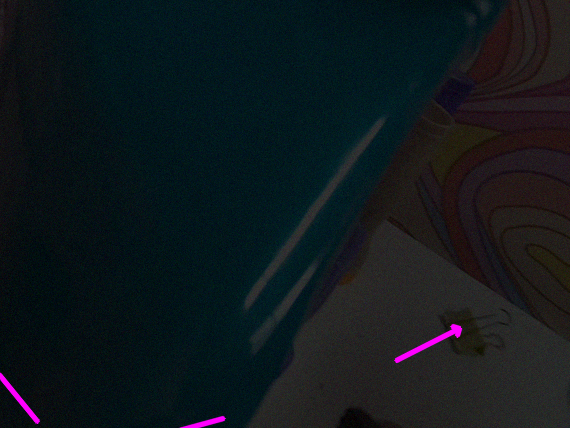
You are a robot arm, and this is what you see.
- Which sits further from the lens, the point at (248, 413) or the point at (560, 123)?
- the point at (560, 123)
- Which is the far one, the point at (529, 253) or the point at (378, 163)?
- the point at (529, 253)
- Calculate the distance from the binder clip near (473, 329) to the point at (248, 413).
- 70.6cm
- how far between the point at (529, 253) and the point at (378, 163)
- 80.5cm
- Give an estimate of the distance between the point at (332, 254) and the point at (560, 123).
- 73.2cm
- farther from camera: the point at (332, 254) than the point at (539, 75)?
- no
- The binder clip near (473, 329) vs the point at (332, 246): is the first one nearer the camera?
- no
